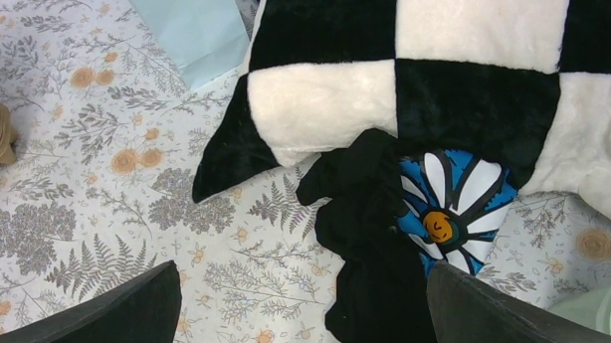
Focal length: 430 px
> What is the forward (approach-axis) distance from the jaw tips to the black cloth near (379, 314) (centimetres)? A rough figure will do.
I'd say 13 cm.
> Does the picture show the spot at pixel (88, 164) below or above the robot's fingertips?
The spot at pixel (88, 164) appears above the robot's fingertips in the picture.
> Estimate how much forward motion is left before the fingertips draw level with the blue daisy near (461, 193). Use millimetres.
The blue daisy near (461, 193): 216 mm.
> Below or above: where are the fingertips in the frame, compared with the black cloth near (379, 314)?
The fingertips appear above the black cloth near (379, 314) in the frame.
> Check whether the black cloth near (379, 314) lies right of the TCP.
Yes.
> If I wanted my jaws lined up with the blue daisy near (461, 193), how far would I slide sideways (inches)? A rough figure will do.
Roughly 6 in right for the blue daisy near (461, 193).
